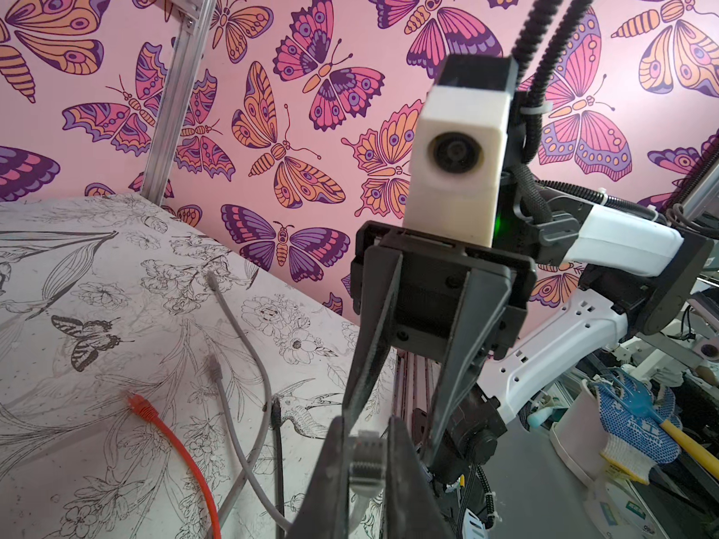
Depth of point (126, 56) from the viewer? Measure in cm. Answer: Approximately 56.7 centimeters
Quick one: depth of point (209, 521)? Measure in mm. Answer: Approximately 289 millimeters
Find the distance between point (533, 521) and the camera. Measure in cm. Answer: Approximately 46.9 centimeters
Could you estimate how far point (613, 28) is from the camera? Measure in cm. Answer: Approximately 51.6 centimeters
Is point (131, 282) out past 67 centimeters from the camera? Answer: Nope
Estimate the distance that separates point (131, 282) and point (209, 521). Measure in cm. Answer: Approximately 35.6 centimeters
